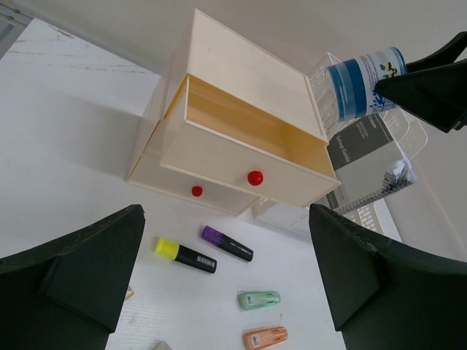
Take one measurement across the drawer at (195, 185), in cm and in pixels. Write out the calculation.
Physical size ~ 22.1 cm
Edge pixels: (135, 167), (253, 203)
Size in the image = sqrt((253 - 135)**2 + (203 - 167)**2) = 123 px
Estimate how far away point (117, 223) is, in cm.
11.6
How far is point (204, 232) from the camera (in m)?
0.496
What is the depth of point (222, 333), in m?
0.428
